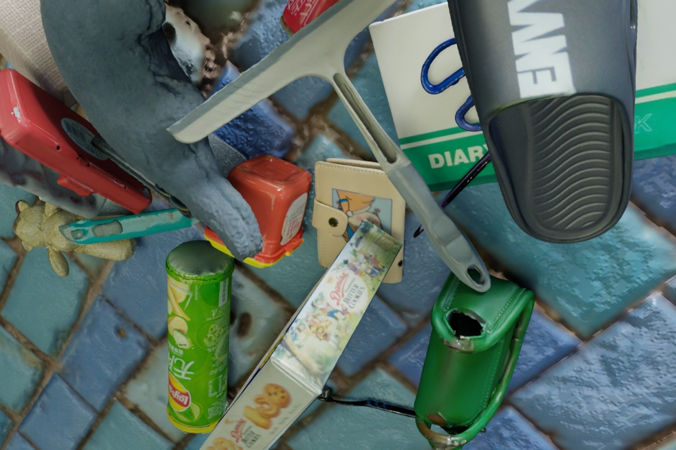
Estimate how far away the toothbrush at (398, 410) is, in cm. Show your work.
Edges: (319, 395), (459, 431)
Real size across the view ≈ 14.8 cm
Size in pixels = sqrt((459 - 319)^2 + (431 - 395)^2) = 145 px
Focal length ≈ 630 px
Depth = focal length * real size / size in pixels = 630 * 14.8 / 145 = 64.3 cm
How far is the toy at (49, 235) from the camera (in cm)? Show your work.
Edges: (16, 203), (133, 253)
Real size across the view ≈ 14.6 cm
Size in pixels = sqrt((133 - 16)^2 + (253 - 203)^2) = 127 px
Depth = focal length * real size / size in pixels = 630 * 14.6 / 127 = 72.4 cm
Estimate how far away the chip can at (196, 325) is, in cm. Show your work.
Edges: (200, 241), (200, 433)
Real size across the view ≈ 21.0 cm
Size in pixels = 433 - 241 = 192 px
Depth = focal length * real size / size in pixels = 630 * 21.0 / 192 = 68.9 cm
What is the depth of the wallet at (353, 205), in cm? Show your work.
Edges: (383, 170), (383, 282)
Real size across the view ≈ 10.1 cm
Size in pixels = 282 - 170 = 112 px
Depth = focal length * real size / size in pixels = 630 * 10.1 / 112 = 56.8 cm
